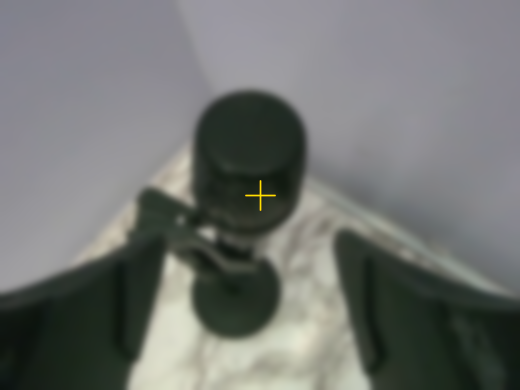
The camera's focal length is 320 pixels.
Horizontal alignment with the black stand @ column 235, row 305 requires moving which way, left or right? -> left
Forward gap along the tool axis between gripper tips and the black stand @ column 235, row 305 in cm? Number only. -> 6.3
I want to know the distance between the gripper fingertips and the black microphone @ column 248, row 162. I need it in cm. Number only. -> 6.1
